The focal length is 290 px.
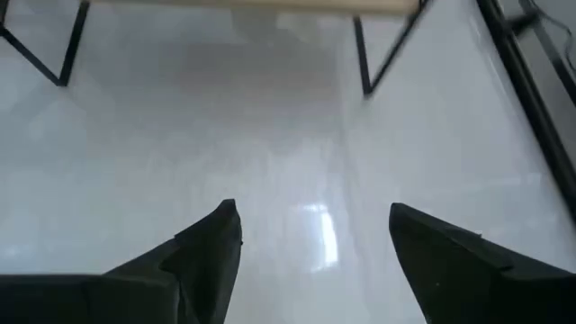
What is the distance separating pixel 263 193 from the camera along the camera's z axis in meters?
0.352

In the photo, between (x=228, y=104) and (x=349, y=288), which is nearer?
(x=349, y=288)

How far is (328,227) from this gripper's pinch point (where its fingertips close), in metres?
0.242

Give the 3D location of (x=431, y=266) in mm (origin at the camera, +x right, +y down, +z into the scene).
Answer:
(38, 28, 79)

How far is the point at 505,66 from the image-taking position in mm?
453

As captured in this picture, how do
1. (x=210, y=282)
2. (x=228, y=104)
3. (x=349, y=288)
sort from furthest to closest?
(x=228, y=104), (x=349, y=288), (x=210, y=282)

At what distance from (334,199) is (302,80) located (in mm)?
178

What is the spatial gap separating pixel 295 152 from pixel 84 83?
298 mm

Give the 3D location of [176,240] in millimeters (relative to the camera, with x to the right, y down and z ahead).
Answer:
(-28, 19, 72)

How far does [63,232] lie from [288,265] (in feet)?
0.823

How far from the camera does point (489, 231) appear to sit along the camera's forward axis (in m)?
0.355

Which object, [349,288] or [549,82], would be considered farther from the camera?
[549,82]

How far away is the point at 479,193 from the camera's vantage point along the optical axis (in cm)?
37.3

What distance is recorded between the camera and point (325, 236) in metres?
0.338

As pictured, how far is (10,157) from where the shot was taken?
1.117ft

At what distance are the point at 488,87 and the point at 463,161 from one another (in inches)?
5.54

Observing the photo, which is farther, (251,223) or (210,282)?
(251,223)

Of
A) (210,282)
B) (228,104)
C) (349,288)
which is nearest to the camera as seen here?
(210,282)

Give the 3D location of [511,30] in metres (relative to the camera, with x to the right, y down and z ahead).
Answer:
(0.350, -0.213, 0.456)

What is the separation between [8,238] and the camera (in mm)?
310

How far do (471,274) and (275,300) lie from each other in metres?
0.278

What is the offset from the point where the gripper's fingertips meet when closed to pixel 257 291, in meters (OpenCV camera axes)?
(-0.046, 0.117, 0.201)

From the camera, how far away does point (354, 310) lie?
310 mm

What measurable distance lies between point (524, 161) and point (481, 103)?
0.100 meters

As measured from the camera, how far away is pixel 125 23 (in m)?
0.423

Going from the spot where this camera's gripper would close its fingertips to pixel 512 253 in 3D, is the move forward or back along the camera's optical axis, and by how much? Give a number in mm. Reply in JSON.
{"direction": "back", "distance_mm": 43}

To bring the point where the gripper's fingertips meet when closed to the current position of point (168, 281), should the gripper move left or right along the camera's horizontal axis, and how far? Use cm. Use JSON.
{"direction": "left", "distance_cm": 3.3}
